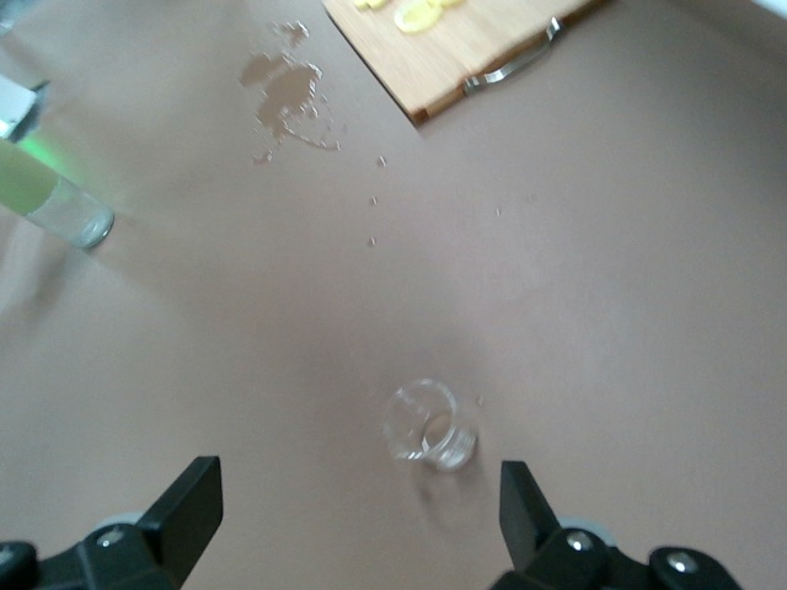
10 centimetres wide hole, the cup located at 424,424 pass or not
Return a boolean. true
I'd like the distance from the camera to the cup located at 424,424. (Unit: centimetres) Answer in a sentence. Seen from the camera, the cup located at 424,424 lies at a depth of 35.4 centimetres.
